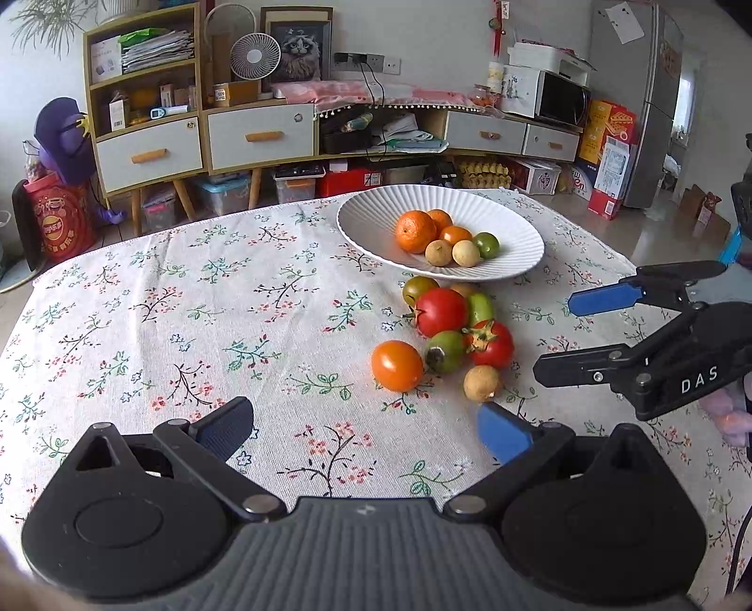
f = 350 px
To get to the spot where the smaller orange tomato at <395, 361> is, the white ribbed plate at <366, 219> should go, by the camera's axes, 16 millimetres to the right, 132 millimetres down and 152 millimetres back.
Vertical direction of the green fruit at <445, 351> from the white ribbed plate at <366, 219> in the frame: down
the depth move for the green fruit at <445, 351> to reach the white ribbed plate at <366, 219>, relative to the camera, is farther
The move from the smaller orange tomato at <395, 361> to the red tomato at <440, 308> in camera left/right, up/down and forward/back is 36 millimetres to the right, 33 millimetres up and 40 millimetres forward.
